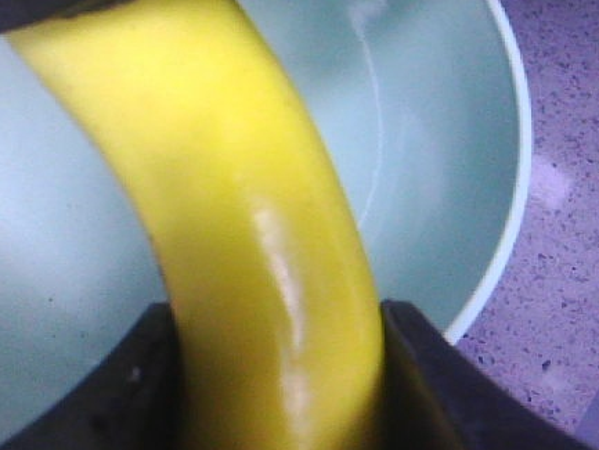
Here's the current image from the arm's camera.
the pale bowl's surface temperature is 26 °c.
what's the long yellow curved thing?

it looks like a banana.

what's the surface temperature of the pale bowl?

26 °c

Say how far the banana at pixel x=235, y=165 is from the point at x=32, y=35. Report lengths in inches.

1.4

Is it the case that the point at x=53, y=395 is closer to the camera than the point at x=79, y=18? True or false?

False.

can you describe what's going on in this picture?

a shiny yellow banana is close to the camera, with dark gripper fingers at the bottom on both sides of it. behind it is a pale bluish-green bowl on a speckled, purplish surface.

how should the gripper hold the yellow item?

gently, so it doesn't get squashed or bruised

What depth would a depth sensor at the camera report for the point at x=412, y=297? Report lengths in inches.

7.2

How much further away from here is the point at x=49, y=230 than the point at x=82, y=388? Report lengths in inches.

5.3

